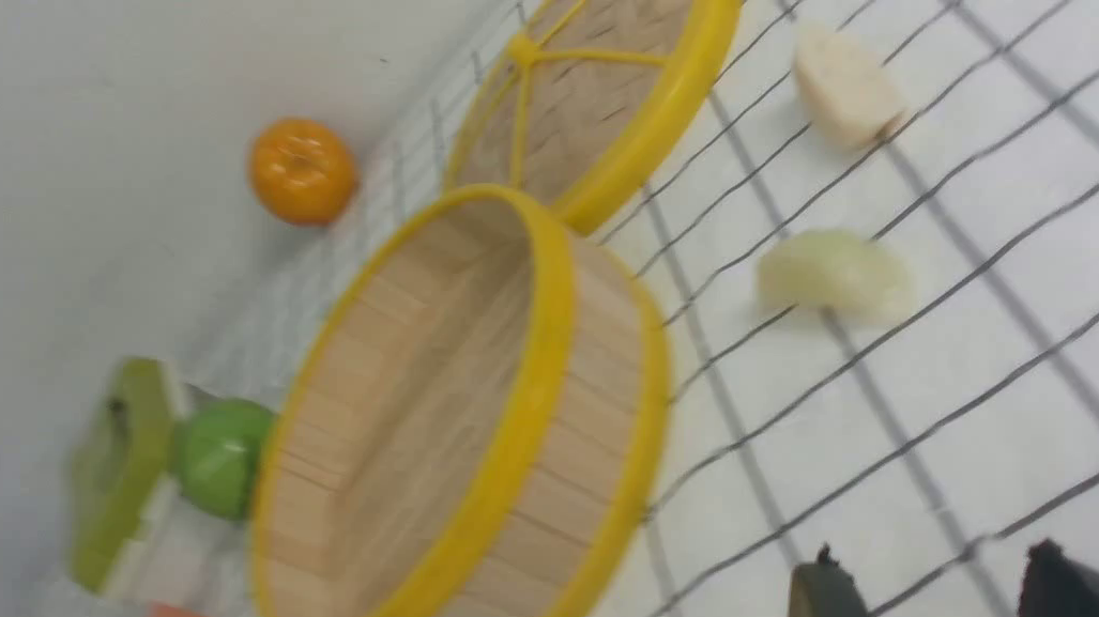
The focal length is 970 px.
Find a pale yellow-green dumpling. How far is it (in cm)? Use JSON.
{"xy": [826, 268], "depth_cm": 31.6}
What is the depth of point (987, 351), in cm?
27.8
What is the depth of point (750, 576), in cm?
30.9
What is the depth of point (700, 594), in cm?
32.3
